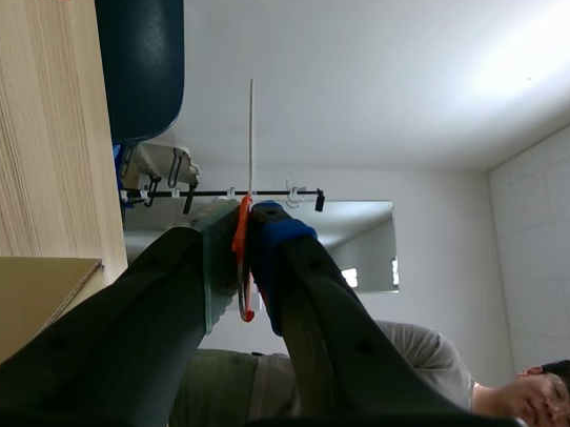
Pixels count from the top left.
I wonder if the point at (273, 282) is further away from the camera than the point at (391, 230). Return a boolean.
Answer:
False
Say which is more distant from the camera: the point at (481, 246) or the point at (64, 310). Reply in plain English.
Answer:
The point at (481, 246) is further.
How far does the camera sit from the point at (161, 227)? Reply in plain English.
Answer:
It's 2.46 metres away.
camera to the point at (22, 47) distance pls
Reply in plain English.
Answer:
About 0.30 metres.
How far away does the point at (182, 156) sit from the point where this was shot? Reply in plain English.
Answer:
Maybe 2.05 metres.
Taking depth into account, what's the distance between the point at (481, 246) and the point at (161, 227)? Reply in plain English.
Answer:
roughly 1.95 metres
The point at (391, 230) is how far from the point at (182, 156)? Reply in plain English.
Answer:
They're about 1.35 metres apart.
